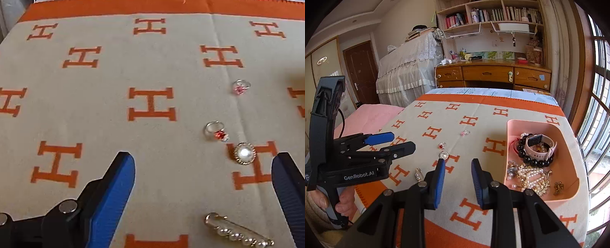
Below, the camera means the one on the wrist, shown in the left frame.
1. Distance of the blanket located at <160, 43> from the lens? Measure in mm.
Roughly 313 millimetres.
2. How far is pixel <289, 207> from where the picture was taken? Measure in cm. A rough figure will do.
Approximately 9 centimetres.
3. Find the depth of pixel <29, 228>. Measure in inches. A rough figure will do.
About 3 inches from the camera.
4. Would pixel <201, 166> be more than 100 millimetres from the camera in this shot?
Yes
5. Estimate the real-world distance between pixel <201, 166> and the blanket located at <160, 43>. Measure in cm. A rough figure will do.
They're about 18 centimetres apart.
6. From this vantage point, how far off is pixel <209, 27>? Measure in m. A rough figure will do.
I'd estimate 0.33 metres.
